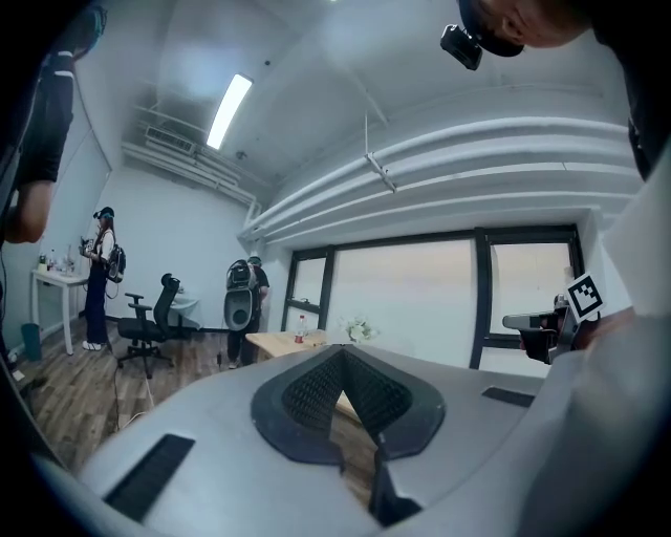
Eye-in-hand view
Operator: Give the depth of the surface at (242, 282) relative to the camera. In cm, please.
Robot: Roughly 157.8 centimeters.
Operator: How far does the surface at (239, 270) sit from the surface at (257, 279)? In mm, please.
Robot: Approximately 234 millimeters.
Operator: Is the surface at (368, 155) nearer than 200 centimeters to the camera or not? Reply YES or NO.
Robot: YES
